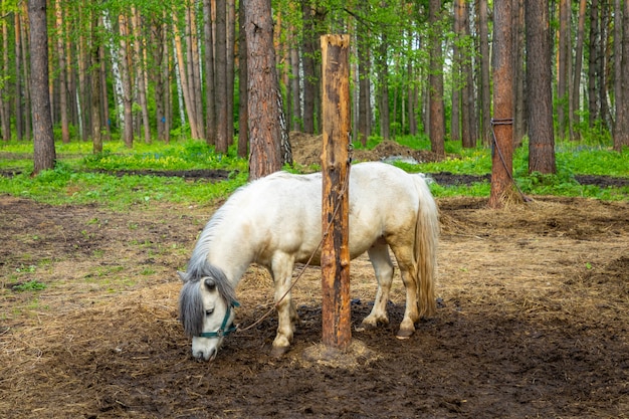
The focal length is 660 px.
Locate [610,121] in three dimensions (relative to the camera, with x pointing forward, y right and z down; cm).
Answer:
(3058, 1379, -412)

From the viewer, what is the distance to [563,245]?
9641 millimetres

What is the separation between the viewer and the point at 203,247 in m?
5.46

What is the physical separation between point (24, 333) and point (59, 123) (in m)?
49.1

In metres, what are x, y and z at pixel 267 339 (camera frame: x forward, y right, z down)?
(6.03, -0.43, 1.19)

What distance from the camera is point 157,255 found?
369 inches

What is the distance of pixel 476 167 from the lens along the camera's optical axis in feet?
65.7

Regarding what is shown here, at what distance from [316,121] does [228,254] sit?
3845 centimetres

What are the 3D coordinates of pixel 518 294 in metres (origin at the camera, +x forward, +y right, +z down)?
(7.09, 2.21, 0.92)

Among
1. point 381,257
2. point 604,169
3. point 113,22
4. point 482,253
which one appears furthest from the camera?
point 113,22

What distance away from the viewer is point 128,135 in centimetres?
3344

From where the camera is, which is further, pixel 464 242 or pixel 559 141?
pixel 559 141

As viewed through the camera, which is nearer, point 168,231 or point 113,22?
point 168,231

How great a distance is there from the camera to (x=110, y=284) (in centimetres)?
786

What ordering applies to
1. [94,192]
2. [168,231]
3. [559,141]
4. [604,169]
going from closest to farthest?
[168,231], [94,192], [604,169], [559,141]

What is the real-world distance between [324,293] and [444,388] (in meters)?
1.27

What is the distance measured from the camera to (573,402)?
4.57 meters

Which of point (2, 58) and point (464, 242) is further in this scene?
point (2, 58)

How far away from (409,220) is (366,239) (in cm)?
49

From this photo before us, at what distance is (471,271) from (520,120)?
19.8 meters

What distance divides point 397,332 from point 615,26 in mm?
22845

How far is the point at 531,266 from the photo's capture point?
836cm

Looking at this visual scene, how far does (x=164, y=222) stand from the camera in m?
11.9
